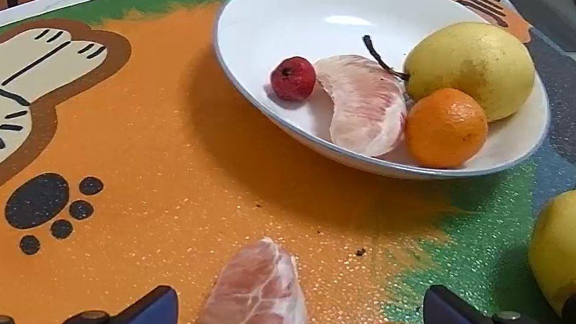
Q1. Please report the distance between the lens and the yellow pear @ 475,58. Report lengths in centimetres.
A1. 21.3 cm

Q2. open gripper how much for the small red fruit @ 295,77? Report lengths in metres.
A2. 0.025 m

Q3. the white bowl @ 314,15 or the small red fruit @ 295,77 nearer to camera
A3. the small red fruit

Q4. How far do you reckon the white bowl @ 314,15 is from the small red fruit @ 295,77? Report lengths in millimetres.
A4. 87 mm

